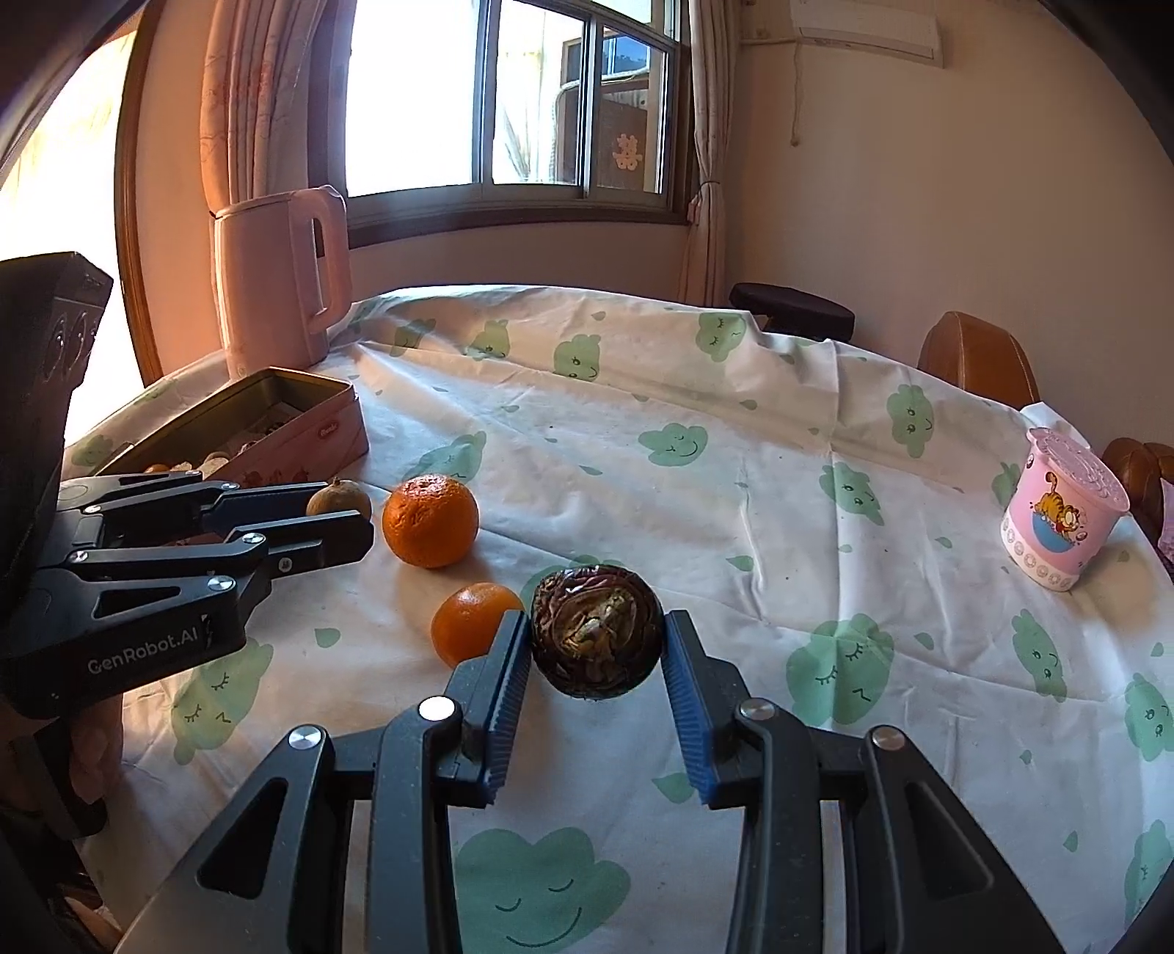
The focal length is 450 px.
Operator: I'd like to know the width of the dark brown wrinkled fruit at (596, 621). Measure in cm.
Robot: about 3.3 cm
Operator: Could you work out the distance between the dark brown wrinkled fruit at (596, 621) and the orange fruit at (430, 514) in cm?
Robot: about 10.8 cm
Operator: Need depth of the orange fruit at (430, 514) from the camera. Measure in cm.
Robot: about 18.4 cm
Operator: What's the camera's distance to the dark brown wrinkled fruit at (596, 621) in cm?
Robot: about 10.6 cm
